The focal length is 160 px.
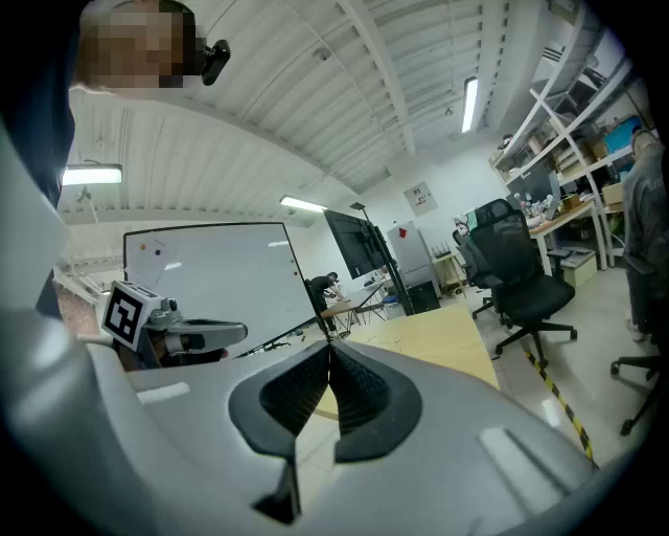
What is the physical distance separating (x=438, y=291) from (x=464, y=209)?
155.6cm

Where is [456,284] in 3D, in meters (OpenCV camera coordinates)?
(2.252, 0.392, 2.426)

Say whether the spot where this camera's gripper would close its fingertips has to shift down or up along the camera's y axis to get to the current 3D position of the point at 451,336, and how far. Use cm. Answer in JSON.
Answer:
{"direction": "down", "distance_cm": 19.5}

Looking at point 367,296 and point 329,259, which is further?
point 329,259

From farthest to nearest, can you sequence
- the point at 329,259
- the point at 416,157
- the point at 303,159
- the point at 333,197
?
the point at 329,259
the point at 333,197
the point at 416,157
the point at 303,159

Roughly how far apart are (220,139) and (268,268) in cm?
159.7

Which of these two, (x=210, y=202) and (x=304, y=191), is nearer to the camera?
(x=210, y=202)

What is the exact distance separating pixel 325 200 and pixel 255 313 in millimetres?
3252

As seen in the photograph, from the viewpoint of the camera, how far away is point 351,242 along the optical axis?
1473 millimetres

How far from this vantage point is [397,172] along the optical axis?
284.7 cm

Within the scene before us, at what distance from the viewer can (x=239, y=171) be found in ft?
6.024

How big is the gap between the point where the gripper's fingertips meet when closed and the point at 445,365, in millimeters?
440

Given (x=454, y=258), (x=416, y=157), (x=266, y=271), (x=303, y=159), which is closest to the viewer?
(x=266, y=271)

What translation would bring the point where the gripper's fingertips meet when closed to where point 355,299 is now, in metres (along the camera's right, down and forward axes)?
(0.295, 0.396, 1.758)

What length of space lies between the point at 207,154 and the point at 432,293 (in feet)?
11.561

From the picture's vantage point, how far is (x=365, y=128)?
1873mm

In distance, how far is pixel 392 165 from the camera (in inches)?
113.47

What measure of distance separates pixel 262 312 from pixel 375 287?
1.613m

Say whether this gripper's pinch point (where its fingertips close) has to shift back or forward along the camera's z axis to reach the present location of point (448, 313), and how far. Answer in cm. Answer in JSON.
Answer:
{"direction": "forward", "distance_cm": 47.3}

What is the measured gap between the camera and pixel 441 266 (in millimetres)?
2497

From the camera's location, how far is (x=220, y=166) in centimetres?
160.4

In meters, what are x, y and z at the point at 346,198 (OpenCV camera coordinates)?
(0.351, -1.550, 3.656)

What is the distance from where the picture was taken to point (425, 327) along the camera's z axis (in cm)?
57.5

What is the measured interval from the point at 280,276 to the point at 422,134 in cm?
333.1

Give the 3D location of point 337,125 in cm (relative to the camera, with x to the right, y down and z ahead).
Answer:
(6.8, -181.3, 170.2)

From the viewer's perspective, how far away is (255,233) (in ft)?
3.751

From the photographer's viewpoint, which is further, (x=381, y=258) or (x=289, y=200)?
(x=289, y=200)
